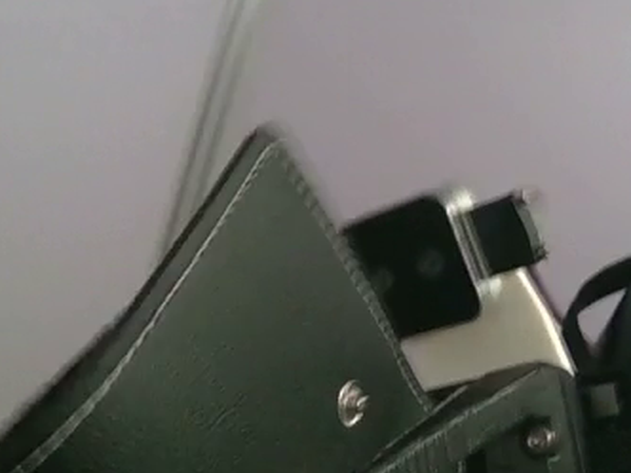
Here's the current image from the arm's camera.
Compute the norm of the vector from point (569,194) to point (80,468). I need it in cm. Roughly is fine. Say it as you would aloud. sixty-seven centimetres
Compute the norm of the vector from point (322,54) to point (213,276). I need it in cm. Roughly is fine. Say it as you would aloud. seventy-six centimetres
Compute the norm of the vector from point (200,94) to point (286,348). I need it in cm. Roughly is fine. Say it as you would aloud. eighty-one centimetres
